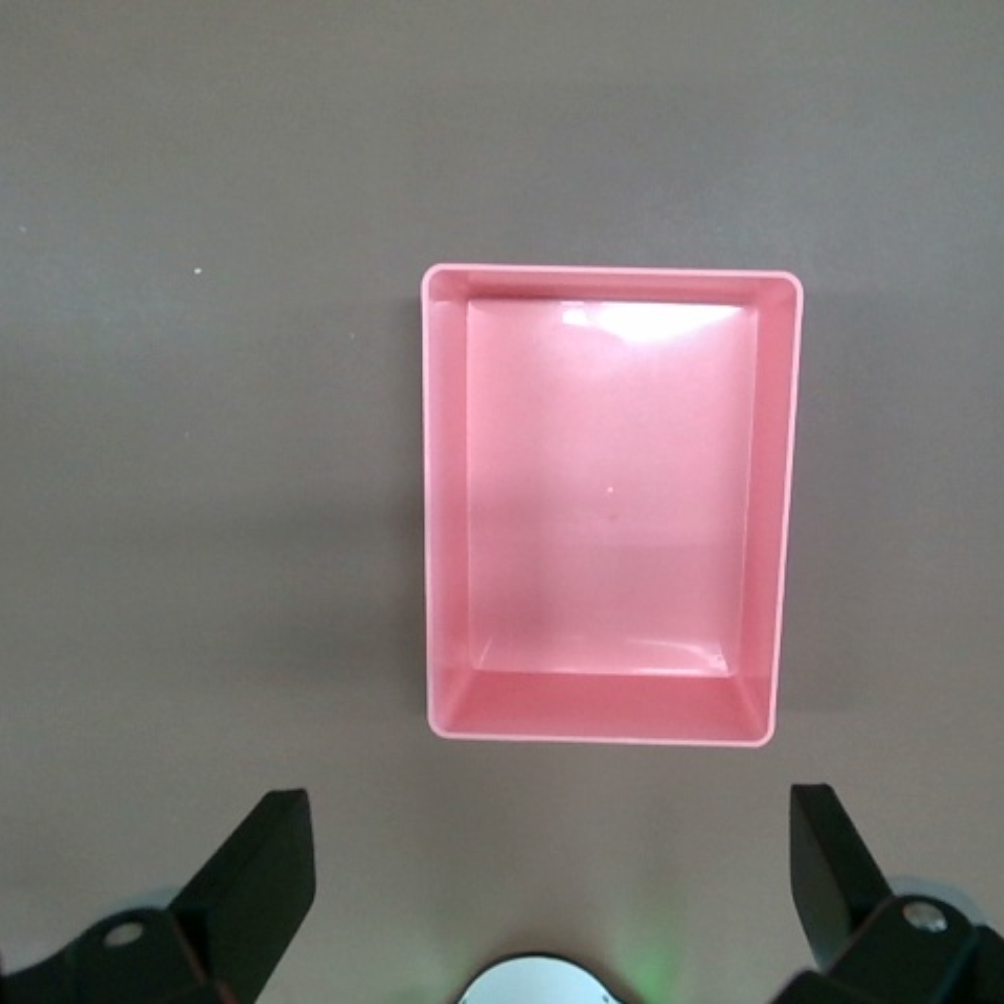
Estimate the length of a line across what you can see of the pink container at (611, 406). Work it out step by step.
Actual size ≈ 32.4 cm
Edges: (601, 739), (613, 268)
Apparent size = √((613 - 601)² + (739 - 268)²) = 471 px
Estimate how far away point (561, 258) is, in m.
0.60
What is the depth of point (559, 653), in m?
0.66
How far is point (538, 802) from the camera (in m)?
0.68
